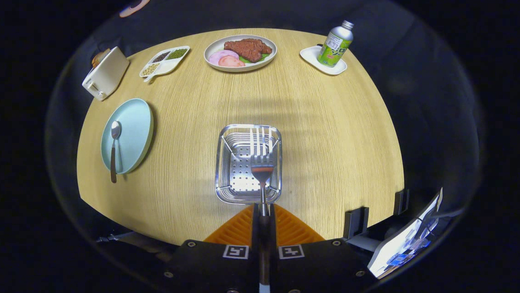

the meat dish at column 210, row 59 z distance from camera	336 mm
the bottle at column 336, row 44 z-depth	262 mm
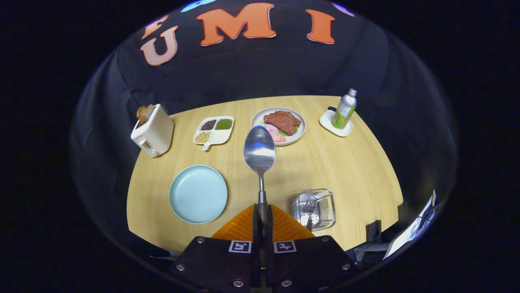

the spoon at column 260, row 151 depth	160 mm
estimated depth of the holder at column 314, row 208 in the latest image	320 mm
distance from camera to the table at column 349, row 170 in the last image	379 mm
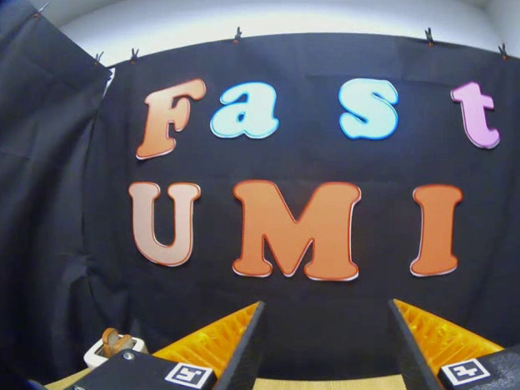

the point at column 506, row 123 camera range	604 mm
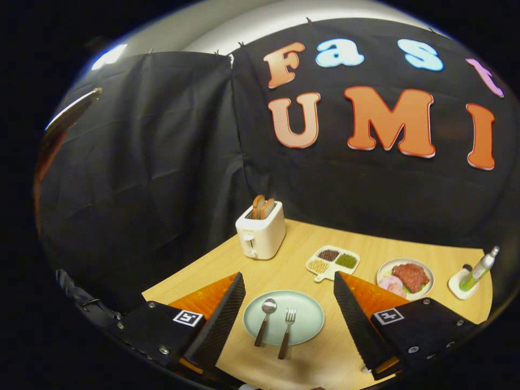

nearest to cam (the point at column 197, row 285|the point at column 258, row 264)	the point at column 197, row 285
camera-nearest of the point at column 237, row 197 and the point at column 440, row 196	the point at column 440, row 196
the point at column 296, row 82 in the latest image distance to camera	708 mm
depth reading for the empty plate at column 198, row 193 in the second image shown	371 mm
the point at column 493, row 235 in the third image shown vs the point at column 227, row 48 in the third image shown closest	the point at column 493, row 235 in the third image shown
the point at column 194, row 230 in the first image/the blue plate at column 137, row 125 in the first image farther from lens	the blue plate at column 137, row 125 in the first image
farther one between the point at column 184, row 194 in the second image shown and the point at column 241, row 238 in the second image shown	the point at column 184, row 194 in the second image shown
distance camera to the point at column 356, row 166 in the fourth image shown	676 mm
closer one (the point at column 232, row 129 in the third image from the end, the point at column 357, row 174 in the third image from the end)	the point at column 357, row 174 in the third image from the end
